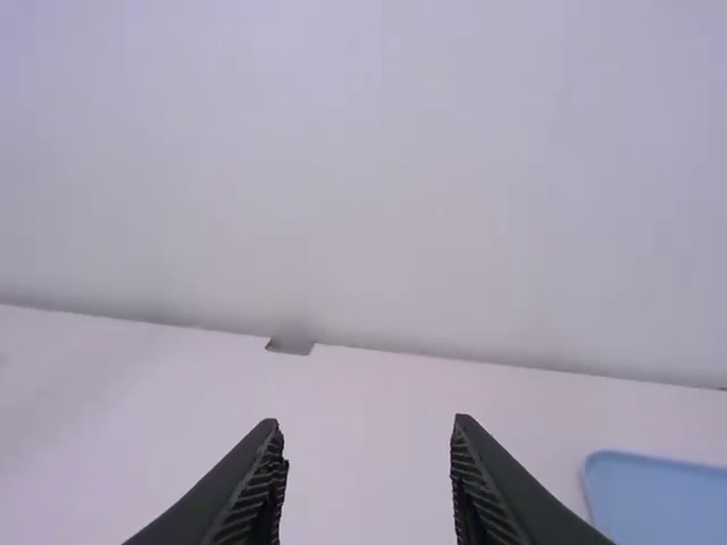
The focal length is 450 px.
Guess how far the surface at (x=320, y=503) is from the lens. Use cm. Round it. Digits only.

41

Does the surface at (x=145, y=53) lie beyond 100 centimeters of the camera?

nope

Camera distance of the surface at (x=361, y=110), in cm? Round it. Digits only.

52

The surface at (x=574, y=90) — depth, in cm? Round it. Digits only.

47

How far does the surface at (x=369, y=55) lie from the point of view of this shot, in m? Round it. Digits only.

0.50

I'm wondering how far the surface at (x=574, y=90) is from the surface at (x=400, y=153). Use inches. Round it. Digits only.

8

